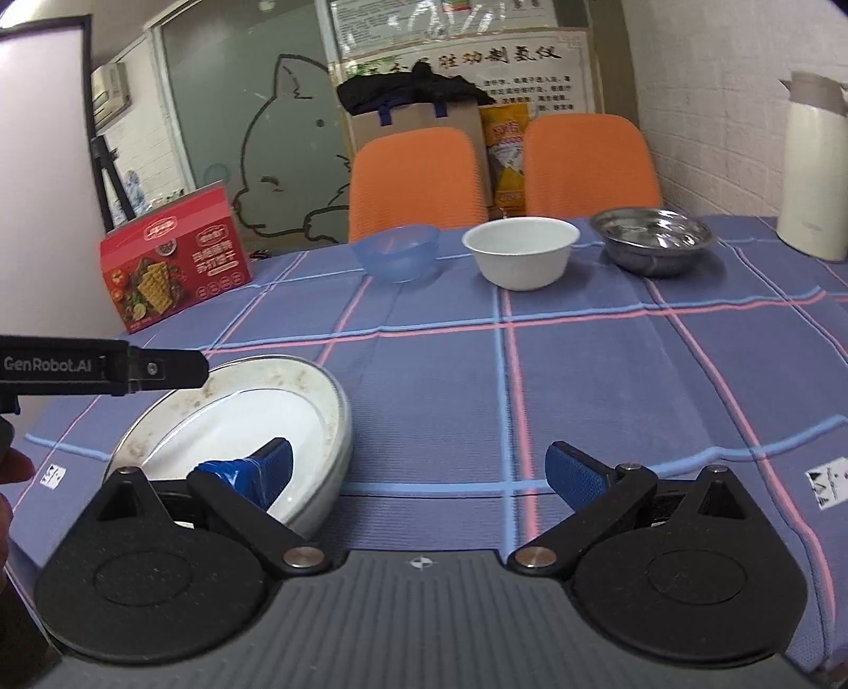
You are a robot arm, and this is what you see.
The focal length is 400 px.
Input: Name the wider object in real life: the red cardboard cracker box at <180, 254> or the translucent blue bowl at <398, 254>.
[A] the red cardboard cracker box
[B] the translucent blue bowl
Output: A
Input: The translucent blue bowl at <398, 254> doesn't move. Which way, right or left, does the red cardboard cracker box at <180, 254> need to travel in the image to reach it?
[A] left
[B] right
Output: B
